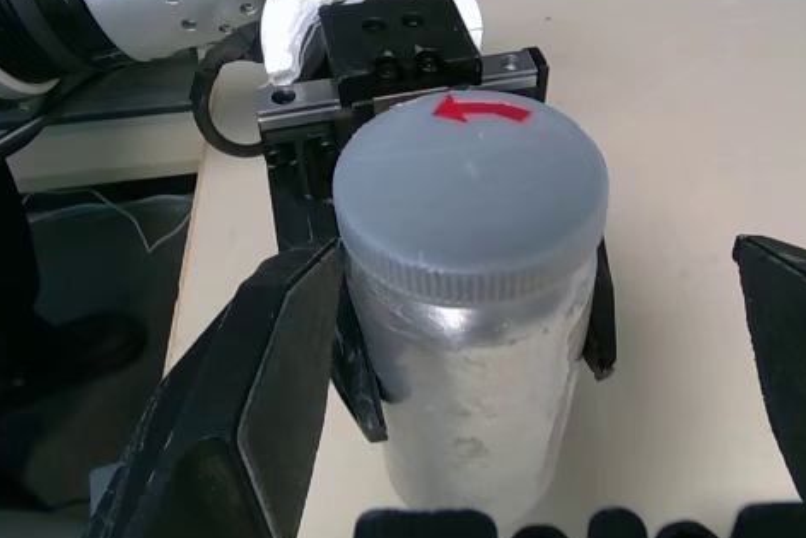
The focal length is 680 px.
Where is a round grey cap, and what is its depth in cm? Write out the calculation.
Location: (470, 195)
Endpoints: (333, 198), (607, 198)
Apparent size = 607 - 333 = 274 px
Actual size ≈ 5.0 cm
Depth = focal length * actual size / apparent size = 680 * 5.0 / 274 = 12.4 cm
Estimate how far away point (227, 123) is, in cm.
41.9
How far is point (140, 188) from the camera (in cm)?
120.2
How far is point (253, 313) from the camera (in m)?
0.09
